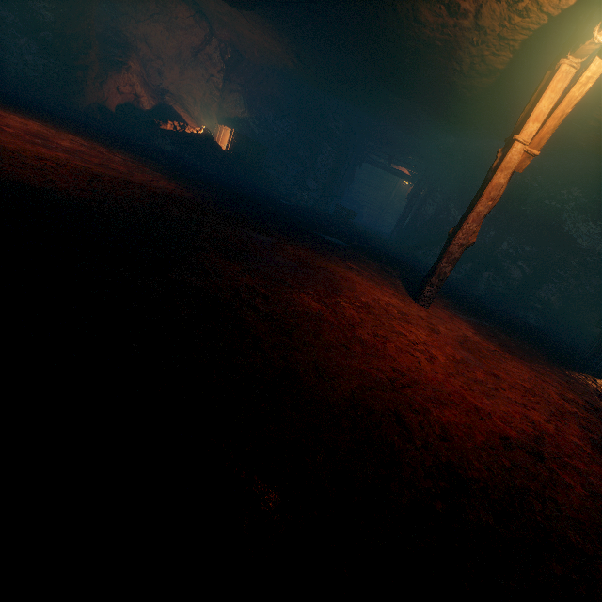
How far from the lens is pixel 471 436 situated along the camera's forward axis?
2.08 meters

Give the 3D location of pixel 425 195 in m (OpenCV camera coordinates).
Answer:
(6.64, -5.64, 16.03)

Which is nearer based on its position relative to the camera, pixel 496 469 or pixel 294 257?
pixel 496 469

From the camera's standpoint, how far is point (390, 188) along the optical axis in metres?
23.9

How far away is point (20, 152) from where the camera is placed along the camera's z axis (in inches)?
131

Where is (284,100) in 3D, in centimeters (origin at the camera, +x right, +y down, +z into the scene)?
(-85, -1036, 1553)

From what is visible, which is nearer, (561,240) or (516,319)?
(516,319)

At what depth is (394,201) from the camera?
24.7 metres

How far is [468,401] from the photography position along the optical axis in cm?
261

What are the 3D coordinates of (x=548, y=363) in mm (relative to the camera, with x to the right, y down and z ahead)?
(4584, 1157, 5566)

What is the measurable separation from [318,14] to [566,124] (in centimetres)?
681

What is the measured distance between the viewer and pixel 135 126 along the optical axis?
1277 cm

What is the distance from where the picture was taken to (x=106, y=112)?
11.3 metres

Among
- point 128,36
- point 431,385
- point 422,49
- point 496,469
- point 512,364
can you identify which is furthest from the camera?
point 128,36

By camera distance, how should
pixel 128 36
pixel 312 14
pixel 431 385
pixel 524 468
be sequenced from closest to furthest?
pixel 524 468 → pixel 431 385 → pixel 312 14 → pixel 128 36

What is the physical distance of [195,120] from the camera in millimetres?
14633

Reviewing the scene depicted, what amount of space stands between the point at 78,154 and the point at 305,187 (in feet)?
42.9

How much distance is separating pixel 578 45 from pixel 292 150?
14.8 metres

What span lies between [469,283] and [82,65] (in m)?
15.9

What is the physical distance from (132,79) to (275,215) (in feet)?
30.2

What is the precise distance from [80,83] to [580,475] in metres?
15.2

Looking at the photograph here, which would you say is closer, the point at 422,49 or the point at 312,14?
the point at 422,49

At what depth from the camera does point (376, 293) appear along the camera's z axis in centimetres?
457
